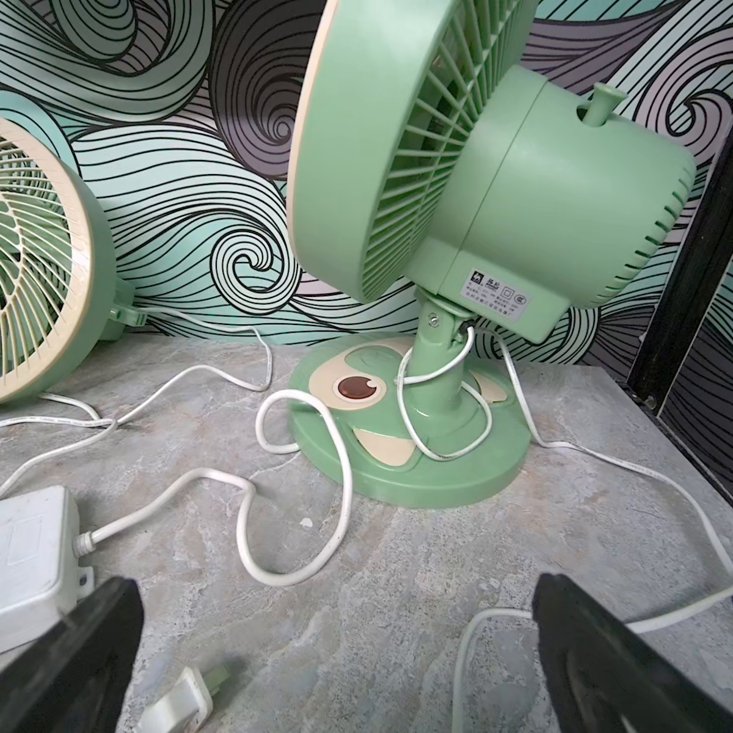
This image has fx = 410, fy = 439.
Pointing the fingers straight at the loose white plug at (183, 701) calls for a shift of 67 mm to the left and 125 mm down.
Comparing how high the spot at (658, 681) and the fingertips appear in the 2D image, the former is lower.
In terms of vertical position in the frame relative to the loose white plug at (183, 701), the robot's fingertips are further up.
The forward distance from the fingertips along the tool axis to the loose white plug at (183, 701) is 40 mm.
